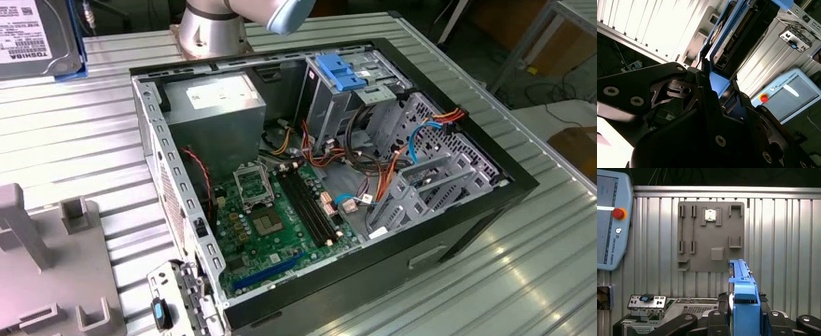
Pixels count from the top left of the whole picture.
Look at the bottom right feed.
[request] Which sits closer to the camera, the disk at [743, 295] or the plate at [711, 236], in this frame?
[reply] Of the disk at [743, 295] and the plate at [711, 236], the one in front from the camera's view is the disk.
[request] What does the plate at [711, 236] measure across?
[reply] The physical width of the plate at [711, 236] comes out to 20.7 cm.
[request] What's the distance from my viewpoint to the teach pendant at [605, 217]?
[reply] The distance between the lens and the teach pendant at [605, 217] is 49.9 cm.
